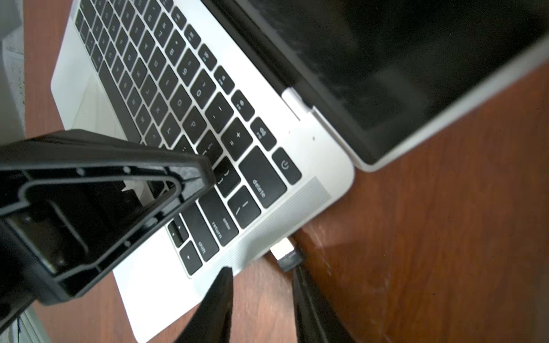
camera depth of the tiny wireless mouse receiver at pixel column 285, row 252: 0.10 m.
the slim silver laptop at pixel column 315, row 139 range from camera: 0.09 m.
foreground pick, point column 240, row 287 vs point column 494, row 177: Point column 494, row 177.
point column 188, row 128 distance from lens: 0.13 m.
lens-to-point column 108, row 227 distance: 0.10 m.
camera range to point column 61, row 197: 0.08 m.
